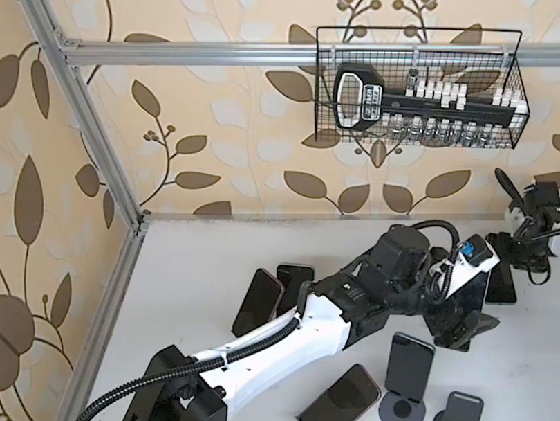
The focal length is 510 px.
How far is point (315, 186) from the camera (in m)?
1.202
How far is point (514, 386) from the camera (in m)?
0.958
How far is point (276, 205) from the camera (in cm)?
125.0
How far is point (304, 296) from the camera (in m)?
0.582
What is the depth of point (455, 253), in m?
0.657
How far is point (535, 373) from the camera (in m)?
0.969
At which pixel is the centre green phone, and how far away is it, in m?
(413, 359), 0.794 m
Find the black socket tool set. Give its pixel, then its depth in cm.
(362, 101), 86.2 cm
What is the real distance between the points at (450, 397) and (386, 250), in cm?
34.0
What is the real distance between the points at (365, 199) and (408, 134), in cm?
33.7
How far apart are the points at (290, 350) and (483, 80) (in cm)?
69.4
